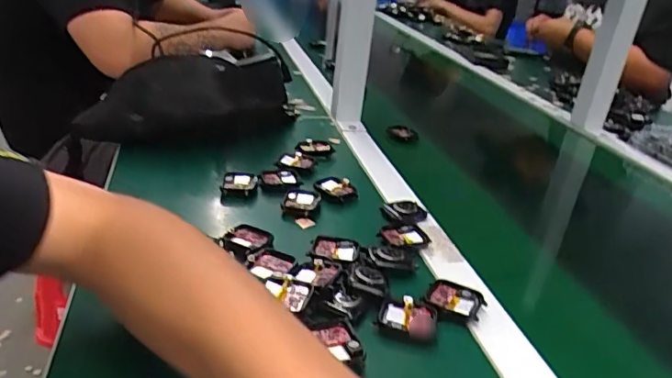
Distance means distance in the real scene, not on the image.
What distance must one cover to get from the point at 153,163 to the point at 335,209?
24.7 centimetres

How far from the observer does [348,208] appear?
0.58 meters

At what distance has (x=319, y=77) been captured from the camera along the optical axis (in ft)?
3.83

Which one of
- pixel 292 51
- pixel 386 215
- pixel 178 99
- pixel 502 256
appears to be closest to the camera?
pixel 386 215

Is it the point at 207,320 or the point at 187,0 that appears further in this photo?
the point at 187,0

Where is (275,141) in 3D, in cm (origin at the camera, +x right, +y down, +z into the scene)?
(-8.9, -7.0, 78.8)

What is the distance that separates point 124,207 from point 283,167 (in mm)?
310

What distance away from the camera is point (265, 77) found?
77.5 centimetres

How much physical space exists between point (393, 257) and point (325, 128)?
38.2 centimetres

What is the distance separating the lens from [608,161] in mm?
887

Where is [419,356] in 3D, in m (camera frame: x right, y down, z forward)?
(0.061, 0.124, 0.393)

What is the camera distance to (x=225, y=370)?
23.9cm

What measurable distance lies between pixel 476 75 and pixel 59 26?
964mm

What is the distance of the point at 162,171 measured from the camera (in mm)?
659

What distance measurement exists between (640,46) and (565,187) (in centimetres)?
42.7

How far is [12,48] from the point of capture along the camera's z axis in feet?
3.62

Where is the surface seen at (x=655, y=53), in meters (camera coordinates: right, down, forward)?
(0.705, -0.299, 1.174)

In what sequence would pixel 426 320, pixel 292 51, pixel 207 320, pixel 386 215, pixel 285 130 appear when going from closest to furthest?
pixel 207 320, pixel 426 320, pixel 386 215, pixel 285 130, pixel 292 51

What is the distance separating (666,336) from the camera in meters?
1.06

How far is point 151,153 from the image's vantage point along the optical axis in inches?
25.89

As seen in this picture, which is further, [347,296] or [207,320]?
[347,296]

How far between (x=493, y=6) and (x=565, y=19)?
0.45m

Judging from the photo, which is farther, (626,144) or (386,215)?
(626,144)
